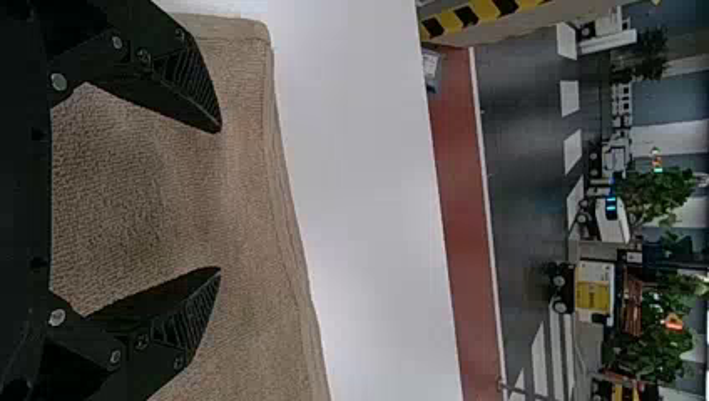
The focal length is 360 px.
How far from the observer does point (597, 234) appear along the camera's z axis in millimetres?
6193

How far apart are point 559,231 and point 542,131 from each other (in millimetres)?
1678

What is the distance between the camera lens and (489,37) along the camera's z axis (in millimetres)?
2325

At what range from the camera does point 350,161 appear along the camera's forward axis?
1.100 feet

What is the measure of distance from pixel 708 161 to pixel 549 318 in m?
10.917

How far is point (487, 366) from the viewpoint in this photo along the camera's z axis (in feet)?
10.163

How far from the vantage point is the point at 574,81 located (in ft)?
21.699

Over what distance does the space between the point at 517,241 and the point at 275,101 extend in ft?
13.049

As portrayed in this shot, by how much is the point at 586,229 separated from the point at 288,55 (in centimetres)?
760.9

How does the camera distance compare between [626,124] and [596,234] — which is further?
[626,124]

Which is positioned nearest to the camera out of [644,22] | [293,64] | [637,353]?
[293,64]

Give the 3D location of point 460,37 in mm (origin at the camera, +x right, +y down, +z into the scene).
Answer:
(636, -970, 2161)

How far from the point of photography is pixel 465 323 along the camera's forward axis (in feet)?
9.212

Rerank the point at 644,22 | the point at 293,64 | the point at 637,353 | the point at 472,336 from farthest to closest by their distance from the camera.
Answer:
the point at 644,22, the point at 637,353, the point at 472,336, the point at 293,64

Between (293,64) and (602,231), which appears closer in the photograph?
(293,64)

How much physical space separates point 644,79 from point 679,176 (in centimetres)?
620.0

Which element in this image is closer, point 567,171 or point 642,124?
point 567,171

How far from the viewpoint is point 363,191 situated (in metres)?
0.351

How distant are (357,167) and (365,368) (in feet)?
0.643

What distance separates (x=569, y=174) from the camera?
6.134 meters

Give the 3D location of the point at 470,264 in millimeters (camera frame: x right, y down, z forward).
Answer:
(922, 525, 2876)

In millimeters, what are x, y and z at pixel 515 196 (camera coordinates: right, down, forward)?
(1670, -27, 3742)

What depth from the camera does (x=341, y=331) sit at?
0.329 meters
